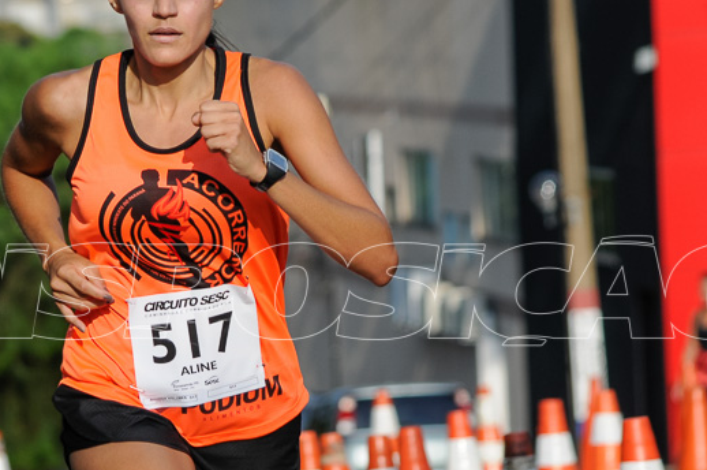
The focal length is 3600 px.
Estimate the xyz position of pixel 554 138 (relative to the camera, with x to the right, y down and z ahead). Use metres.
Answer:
(2.83, -1.35, 50.65)

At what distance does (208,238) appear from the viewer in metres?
8.44

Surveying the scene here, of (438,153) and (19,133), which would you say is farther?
(438,153)

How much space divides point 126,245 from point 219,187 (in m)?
0.27

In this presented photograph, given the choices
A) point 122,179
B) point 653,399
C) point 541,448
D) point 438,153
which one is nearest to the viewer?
point 122,179

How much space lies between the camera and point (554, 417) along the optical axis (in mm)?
16069

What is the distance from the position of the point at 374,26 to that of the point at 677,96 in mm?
25787

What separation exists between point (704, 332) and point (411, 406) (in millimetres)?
5124

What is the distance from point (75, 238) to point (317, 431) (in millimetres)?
26594

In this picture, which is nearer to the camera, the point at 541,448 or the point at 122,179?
the point at 122,179

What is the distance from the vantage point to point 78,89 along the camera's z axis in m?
8.60

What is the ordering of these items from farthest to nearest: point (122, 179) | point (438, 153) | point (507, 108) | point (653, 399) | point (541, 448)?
1. point (438, 153)
2. point (507, 108)
3. point (653, 399)
4. point (541, 448)
5. point (122, 179)

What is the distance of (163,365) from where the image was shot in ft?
27.8

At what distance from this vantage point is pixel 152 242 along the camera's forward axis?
27.6 feet

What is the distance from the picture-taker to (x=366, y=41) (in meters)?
68.0

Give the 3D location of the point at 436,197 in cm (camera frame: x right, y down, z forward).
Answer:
(149, -68, 6521)

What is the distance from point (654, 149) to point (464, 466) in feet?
91.0

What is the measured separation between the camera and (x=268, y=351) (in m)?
8.58

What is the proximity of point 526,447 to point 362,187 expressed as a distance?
4124mm

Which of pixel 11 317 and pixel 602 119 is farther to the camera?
pixel 11 317

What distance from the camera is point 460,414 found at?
591 inches

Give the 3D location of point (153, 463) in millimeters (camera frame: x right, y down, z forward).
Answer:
(-452, 517, 8123)

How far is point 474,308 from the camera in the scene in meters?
58.3
